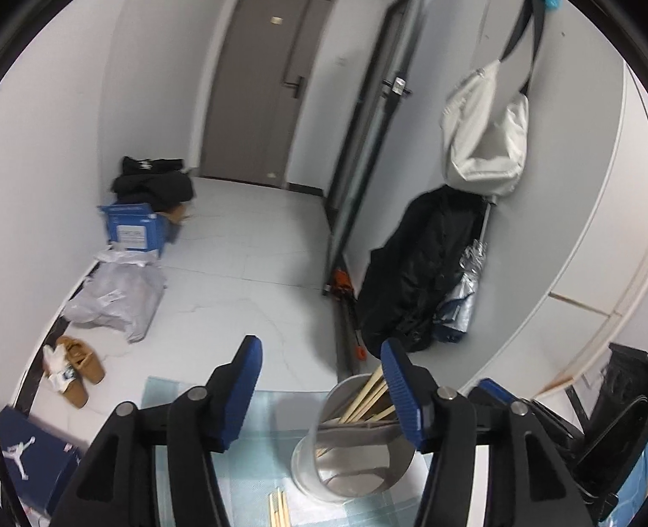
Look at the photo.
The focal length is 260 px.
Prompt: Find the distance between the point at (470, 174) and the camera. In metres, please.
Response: Around 0.394 metres.

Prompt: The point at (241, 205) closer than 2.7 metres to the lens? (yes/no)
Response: Yes.

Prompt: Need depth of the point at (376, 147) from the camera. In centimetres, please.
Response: Around 85.6 centimetres.

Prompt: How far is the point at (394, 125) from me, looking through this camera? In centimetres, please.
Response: Around 97.3 centimetres.

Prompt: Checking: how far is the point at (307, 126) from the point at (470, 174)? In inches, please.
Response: Around 79.8 inches.

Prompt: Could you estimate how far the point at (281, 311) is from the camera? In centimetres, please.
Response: Around 108.3 centimetres.

